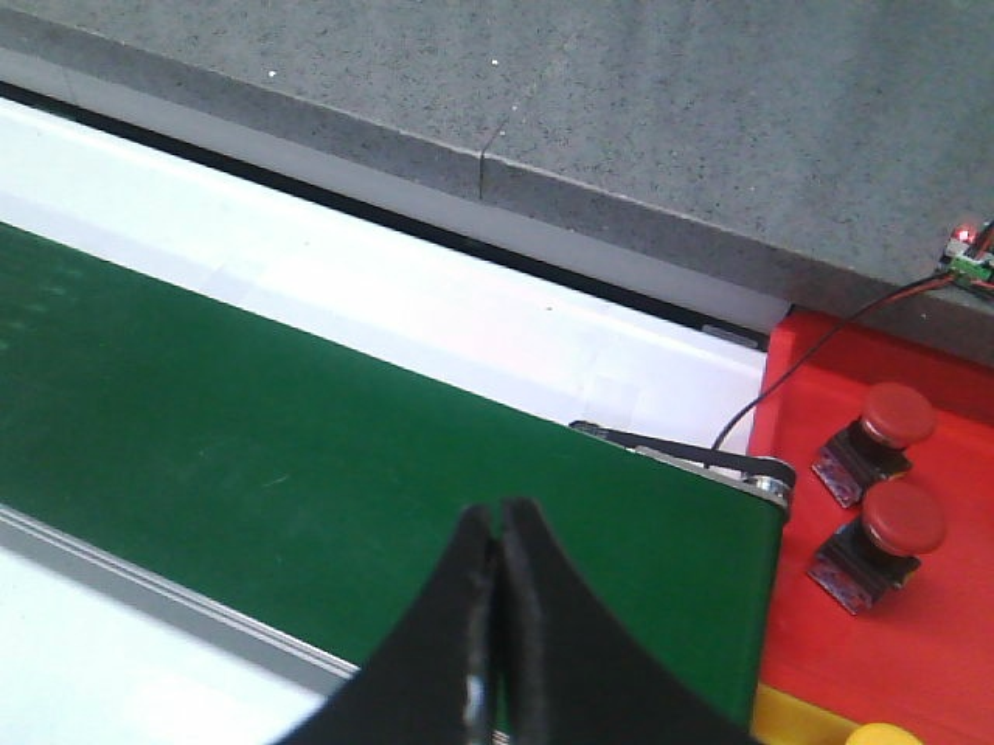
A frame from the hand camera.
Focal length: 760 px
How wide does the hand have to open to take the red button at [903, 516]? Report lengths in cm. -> 4
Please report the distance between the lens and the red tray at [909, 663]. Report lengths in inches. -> 16
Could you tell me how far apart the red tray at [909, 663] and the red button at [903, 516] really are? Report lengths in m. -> 0.09
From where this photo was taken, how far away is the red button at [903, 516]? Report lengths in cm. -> 36
